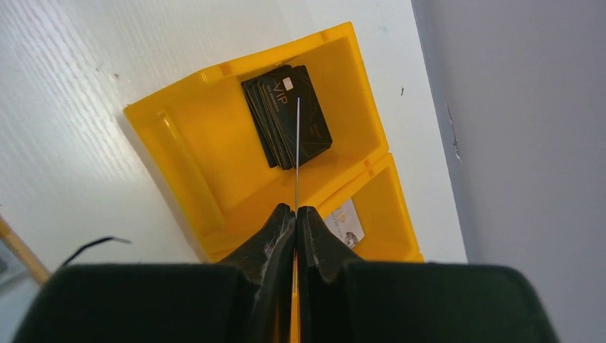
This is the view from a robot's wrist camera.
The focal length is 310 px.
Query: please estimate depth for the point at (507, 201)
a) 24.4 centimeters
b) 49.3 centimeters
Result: b
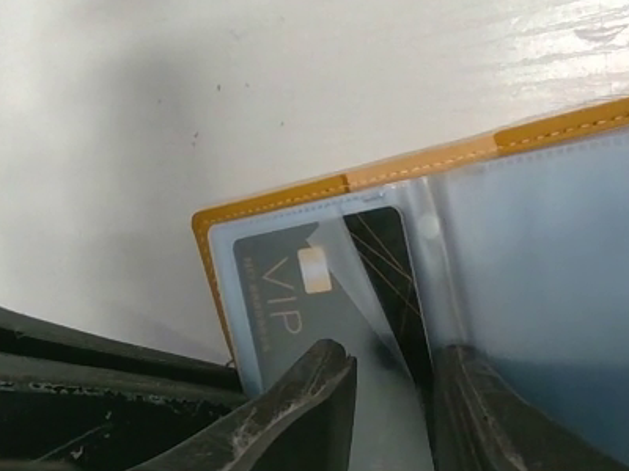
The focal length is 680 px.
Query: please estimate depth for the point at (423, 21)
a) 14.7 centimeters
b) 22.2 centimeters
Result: a
